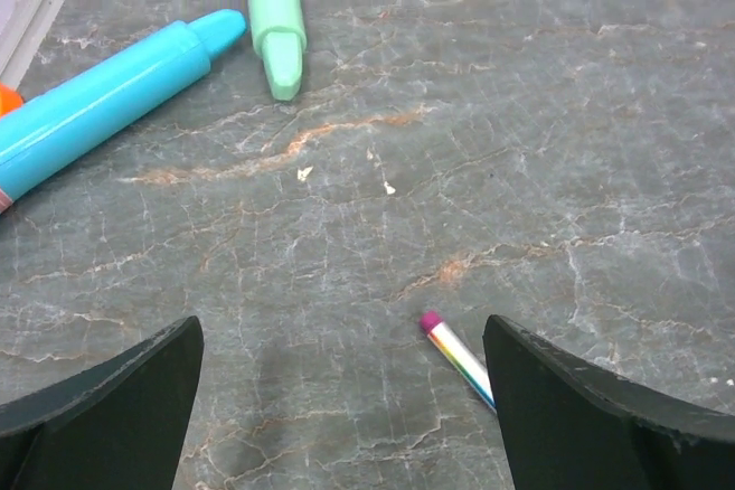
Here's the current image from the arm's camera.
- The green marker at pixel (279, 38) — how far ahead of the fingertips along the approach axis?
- 19.6 cm
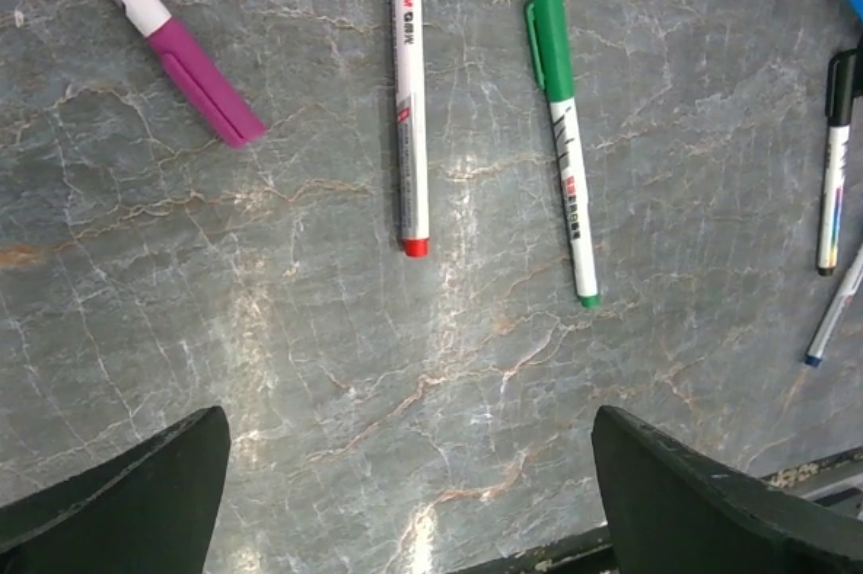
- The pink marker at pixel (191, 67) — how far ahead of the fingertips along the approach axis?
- 9.6 cm
